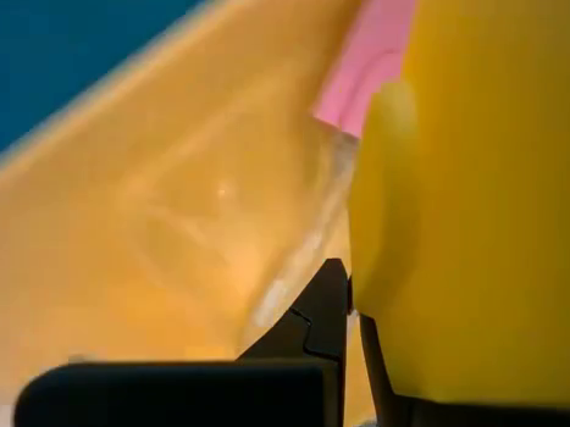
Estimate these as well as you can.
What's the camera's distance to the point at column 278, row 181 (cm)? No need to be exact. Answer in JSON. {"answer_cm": 17}
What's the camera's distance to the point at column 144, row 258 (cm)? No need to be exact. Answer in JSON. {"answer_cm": 18}
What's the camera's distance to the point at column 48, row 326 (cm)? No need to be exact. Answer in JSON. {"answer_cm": 19}
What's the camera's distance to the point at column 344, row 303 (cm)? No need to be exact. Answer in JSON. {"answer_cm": 8}
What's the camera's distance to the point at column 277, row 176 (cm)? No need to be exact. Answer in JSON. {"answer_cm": 17}
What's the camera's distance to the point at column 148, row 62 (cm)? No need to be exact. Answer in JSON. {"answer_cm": 16}
